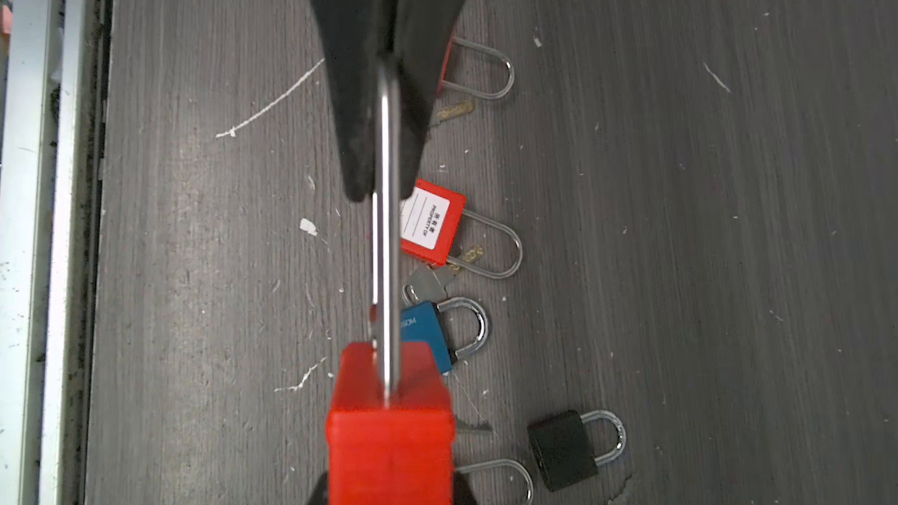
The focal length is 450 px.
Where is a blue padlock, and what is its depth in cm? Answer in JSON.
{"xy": [422, 326], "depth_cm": 24.0}
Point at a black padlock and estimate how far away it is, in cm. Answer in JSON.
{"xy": [568, 462], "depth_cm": 24.0}
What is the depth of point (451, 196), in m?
0.244
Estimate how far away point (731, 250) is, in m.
0.271
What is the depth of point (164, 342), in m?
0.247
